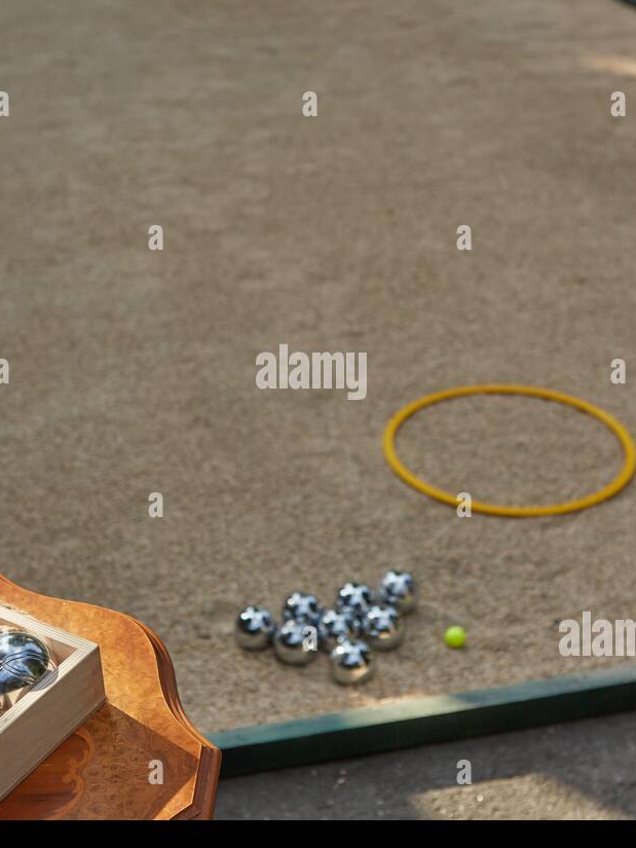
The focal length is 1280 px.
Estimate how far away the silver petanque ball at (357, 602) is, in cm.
308.4
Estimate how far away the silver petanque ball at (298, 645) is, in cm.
299.6
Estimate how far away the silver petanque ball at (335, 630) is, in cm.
303.5
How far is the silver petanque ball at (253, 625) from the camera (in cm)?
303.5
